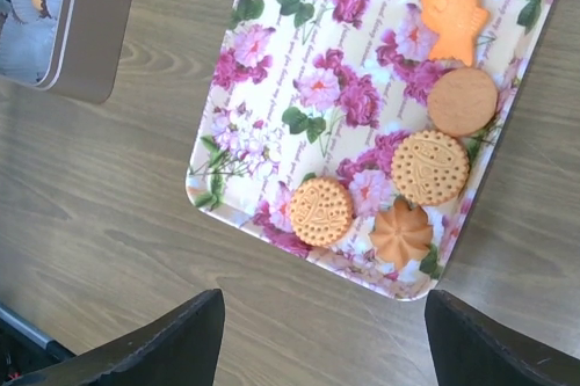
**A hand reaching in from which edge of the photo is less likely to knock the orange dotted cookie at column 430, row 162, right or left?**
left

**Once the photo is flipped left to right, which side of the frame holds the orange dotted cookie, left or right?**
left

